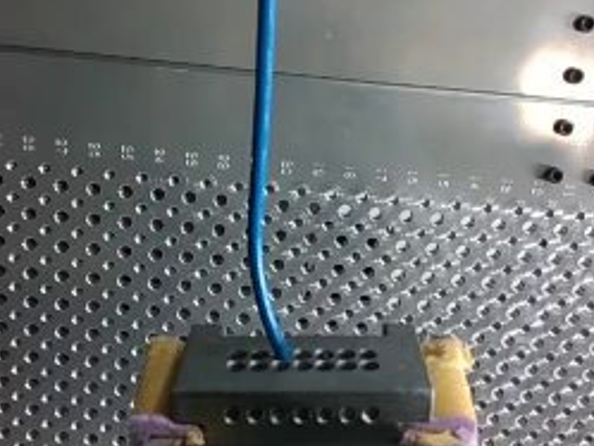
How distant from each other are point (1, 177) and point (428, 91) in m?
0.271

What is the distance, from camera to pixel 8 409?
19.52 inches

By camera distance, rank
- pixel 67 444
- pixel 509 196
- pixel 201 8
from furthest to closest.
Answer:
pixel 67 444
pixel 509 196
pixel 201 8

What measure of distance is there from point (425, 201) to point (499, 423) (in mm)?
171

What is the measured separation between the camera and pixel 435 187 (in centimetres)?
45.6

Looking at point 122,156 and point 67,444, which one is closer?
point 122,156

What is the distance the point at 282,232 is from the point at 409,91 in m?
0.118

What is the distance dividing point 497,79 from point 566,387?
0.218 meters

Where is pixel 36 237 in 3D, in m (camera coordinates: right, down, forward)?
(-0.167, 0.009, 0.462)

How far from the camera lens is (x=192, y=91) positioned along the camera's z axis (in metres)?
0.439

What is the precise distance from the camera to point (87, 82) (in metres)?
0.437

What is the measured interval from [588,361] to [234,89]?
0.299 m

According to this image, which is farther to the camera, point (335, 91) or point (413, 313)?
point (413, 313)

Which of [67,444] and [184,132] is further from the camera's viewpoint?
[67,444]

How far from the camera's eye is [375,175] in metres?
0.453

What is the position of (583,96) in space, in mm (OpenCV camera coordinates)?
(174, -77, 443)

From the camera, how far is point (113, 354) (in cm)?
48.4

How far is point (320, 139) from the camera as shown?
0.448 meters

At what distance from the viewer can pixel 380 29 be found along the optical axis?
0.431 m

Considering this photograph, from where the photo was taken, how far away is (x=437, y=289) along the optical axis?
0.474m

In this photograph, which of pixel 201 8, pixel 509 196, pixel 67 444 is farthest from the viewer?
pixel 67 444

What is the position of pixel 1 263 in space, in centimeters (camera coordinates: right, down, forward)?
(-19.2, 2.6, 46.6)

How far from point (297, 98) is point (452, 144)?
0.100m
